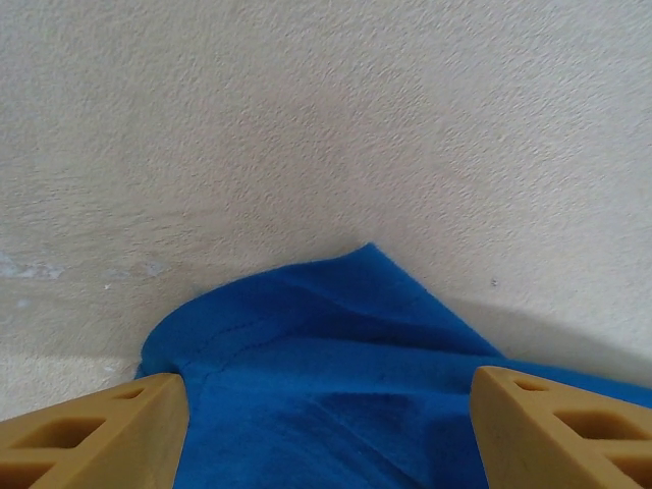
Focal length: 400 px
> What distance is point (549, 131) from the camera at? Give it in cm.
Point (549, 131) appears at a camera distance of 10.1cm.
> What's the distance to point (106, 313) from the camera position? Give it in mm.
Point (106, 313) sits 101mm from the camera.
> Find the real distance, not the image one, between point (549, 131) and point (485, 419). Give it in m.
Between point (549, 131) and point (485, 419), the distance is 0.072m.
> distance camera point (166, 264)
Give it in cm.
Along the camera's viewing axis, point (166, 264) is 9.9cm out.
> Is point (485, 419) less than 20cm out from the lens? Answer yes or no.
yes
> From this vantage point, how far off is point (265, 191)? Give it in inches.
Point (265, 191) has a depth from the camera of 3.8in.
